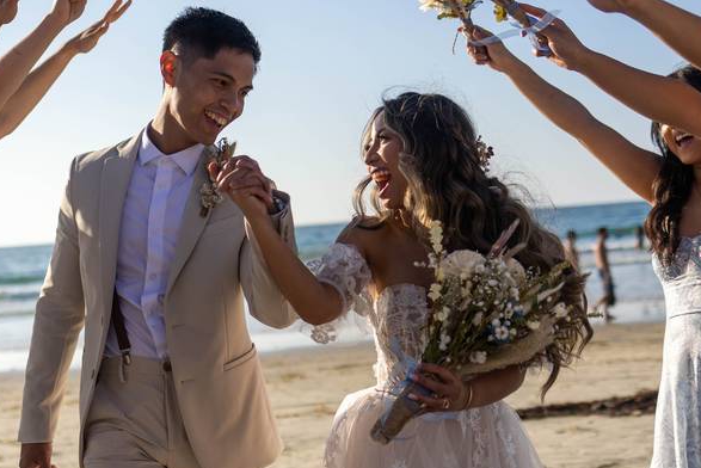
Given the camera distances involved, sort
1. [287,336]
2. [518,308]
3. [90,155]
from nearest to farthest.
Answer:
[518,308] → [90,155] → [287,336]

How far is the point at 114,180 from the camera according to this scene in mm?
4831

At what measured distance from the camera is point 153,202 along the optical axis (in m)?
4.84

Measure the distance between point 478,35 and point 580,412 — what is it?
8.75 metres

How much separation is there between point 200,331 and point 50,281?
77 cm

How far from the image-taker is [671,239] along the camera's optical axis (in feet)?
17.9

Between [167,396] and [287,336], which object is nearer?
[167,396]

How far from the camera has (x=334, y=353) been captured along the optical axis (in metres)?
20.9

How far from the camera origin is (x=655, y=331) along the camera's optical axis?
21.6 meters

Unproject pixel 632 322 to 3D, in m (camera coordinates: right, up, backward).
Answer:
(5.77, -1.83, -23.32)

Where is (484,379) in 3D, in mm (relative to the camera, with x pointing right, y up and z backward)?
(530, -576, -4470)

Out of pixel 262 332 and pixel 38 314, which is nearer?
pixel 38 314

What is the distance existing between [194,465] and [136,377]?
1.43 ft

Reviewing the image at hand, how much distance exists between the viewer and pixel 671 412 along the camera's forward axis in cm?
535

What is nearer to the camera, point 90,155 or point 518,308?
point 518,308

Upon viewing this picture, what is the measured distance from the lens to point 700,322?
5308 mm

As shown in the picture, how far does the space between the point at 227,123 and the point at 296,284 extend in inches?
39.3

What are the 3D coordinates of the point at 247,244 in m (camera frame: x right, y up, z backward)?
(-0.43, -0.04, -4.72)

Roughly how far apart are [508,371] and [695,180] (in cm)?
173

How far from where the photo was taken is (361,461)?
449 cm

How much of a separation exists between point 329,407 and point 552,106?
376 inches

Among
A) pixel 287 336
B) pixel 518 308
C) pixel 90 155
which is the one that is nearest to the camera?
pixel 518 308

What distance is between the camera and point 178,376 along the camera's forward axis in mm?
4572
